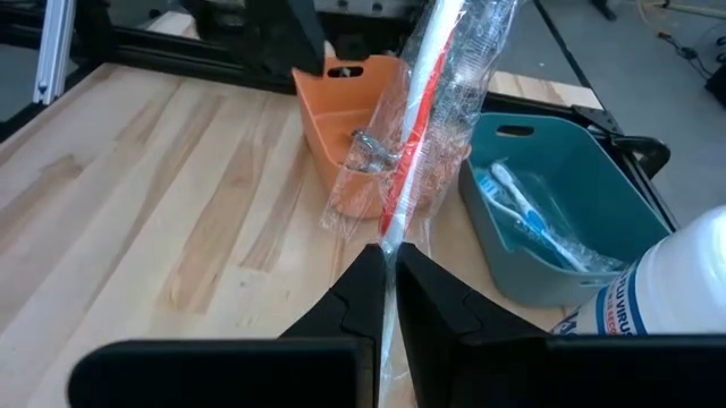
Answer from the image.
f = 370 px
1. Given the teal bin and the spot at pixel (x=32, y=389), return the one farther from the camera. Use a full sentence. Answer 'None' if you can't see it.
Depth comparison of the teal bin and the spot at pixel (x=32, y=389): the farther is the teal bin.
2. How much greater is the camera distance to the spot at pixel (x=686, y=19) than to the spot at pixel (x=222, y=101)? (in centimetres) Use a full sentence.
In this image, the spot at pixel (x=686, y=19) is behind the spot at pixel (x=222, y=101) by roughly 318 centimetres.
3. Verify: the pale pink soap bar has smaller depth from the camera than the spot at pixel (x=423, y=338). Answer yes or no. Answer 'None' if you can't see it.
None
